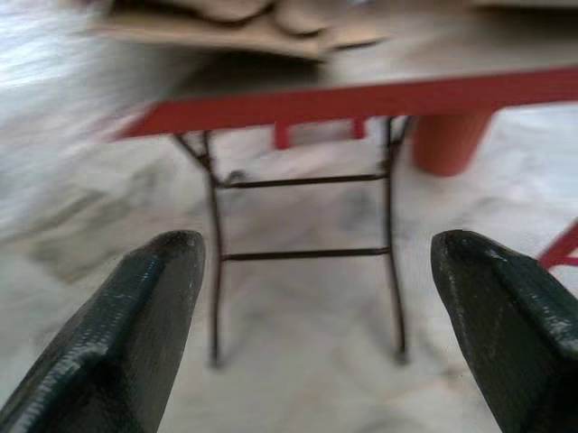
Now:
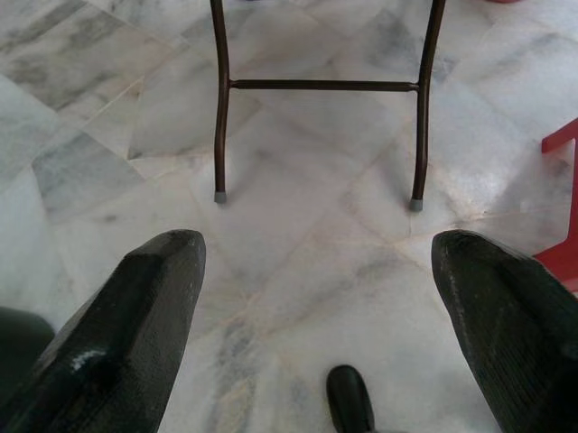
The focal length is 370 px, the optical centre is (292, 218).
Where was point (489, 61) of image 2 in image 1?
[445, 221]
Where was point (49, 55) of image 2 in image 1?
[67, 237]
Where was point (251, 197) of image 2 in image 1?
[246, 359]
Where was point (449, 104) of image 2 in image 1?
[418, 259]
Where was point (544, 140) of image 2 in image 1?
hidden
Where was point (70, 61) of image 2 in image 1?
[85, 241]
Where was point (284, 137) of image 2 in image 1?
[275, 299]
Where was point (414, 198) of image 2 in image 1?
[401, 349]
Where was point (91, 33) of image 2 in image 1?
[106, 217]
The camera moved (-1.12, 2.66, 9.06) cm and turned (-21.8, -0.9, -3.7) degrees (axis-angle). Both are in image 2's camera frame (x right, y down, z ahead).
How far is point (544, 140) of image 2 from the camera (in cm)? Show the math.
Match in image 1: hidden, so can't triangulate
Depth ≈ 77.6 cm
